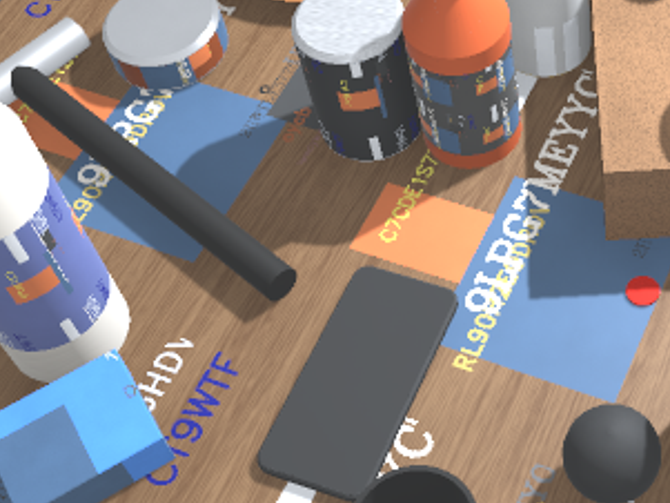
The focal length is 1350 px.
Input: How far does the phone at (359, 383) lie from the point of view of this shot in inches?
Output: 33.2
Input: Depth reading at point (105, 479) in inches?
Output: 32.5
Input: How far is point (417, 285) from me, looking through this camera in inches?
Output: 34.4
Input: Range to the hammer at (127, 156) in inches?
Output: 37.6
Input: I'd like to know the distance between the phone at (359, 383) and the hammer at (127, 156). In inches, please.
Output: 9.5
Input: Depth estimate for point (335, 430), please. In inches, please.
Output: 32.6
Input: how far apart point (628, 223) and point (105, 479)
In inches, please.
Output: 13.9
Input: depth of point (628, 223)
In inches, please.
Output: 33.8
